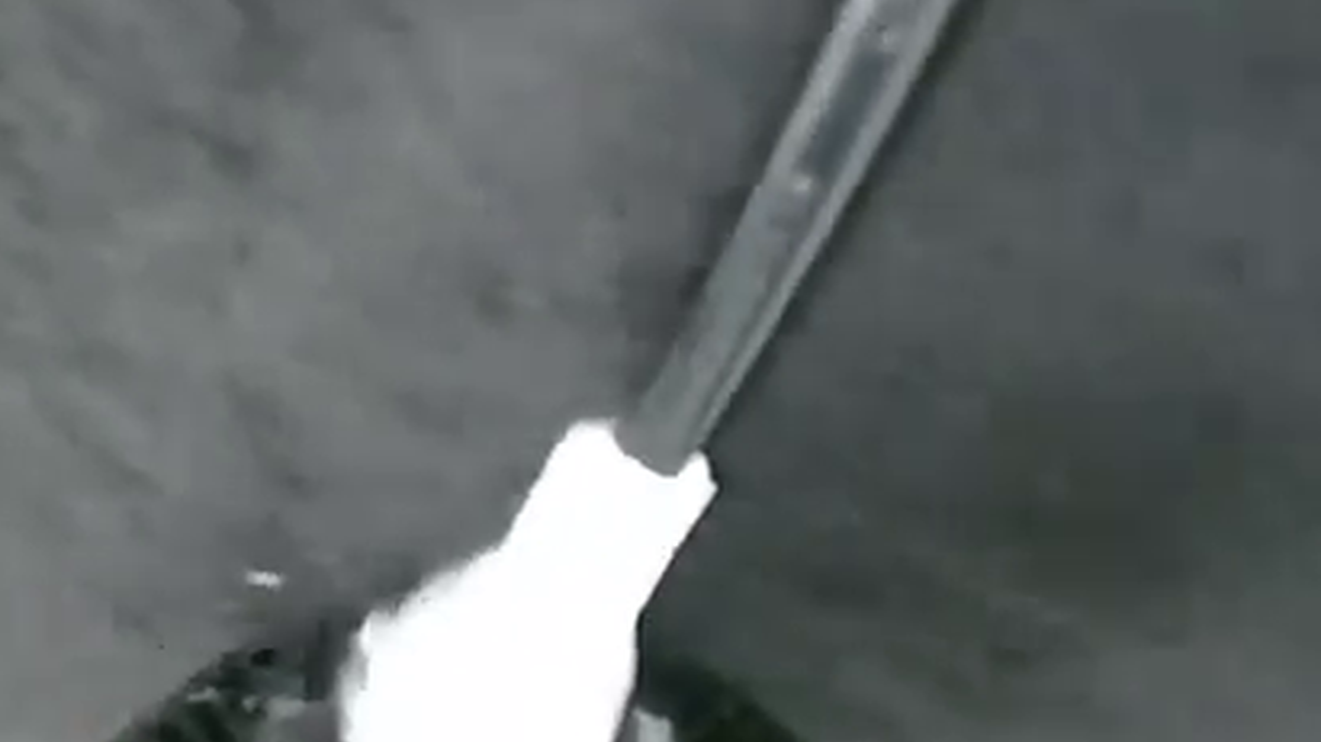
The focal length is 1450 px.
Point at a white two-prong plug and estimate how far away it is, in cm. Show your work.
Pixel: (519, 640)
Edge pixels: (407, 597), (635, 683)
Apparent size = sqrt((635 - 407)^2 + (683 - 597)^2) = 244 px
Real size: about 1.9 cm
Distance = focal length * real size / apparent size = 1450 * 1.9 / 244 = 11.3 cm
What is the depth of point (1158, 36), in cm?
6.9
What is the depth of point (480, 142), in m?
0.084
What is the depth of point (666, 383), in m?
0.092
